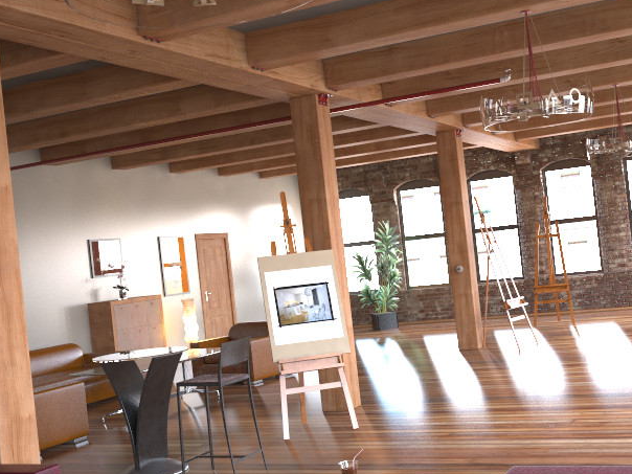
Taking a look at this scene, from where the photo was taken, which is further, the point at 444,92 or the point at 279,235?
the point at 279,235

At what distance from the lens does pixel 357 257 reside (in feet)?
58.8

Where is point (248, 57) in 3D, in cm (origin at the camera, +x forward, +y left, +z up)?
(761, 55, 147)

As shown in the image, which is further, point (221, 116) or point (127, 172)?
point (127, 172)

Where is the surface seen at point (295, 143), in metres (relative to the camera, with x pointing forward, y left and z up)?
(9.09, 0.20, 0.91)

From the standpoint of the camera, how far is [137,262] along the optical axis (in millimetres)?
14067

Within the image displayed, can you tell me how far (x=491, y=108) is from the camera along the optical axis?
6.54 meters

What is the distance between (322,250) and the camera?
8374 mm

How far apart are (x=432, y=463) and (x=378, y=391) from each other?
11.6 ft

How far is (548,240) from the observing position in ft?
50.6

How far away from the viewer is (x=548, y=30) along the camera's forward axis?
7.98 meters

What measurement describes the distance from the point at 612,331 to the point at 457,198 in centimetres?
302

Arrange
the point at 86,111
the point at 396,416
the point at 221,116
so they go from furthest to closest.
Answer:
the point at 221,116, the point at 86,111, the point at 396,416

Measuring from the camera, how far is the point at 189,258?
15325 millimetres

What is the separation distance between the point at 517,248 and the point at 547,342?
505 centimetres

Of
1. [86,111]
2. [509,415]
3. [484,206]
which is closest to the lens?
[509,415]

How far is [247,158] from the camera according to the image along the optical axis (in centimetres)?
1441

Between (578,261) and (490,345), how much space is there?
4770 millimetres

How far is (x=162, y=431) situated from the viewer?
718 cm

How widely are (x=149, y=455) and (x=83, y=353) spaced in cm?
557

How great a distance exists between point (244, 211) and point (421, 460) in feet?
35.9

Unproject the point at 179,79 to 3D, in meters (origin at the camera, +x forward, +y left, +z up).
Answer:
(7.91, 1.16, 1.34)

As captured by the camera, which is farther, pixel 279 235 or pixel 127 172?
pixel 279 235
